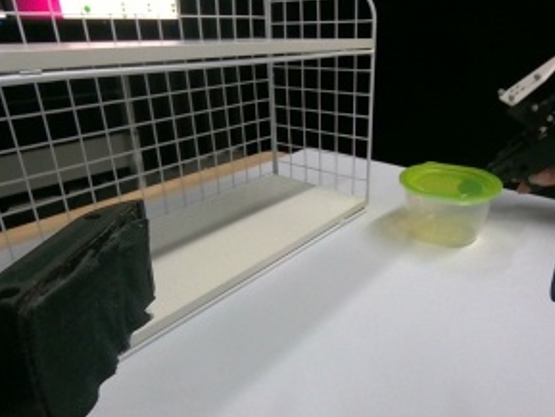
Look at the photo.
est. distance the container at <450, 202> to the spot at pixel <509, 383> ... 17.2 cm
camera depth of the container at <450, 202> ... 38.2 cm
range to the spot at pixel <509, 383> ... 25.9 cm
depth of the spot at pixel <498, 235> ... 44.1 cm
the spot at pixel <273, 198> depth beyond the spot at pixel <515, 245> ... 10.2 cm
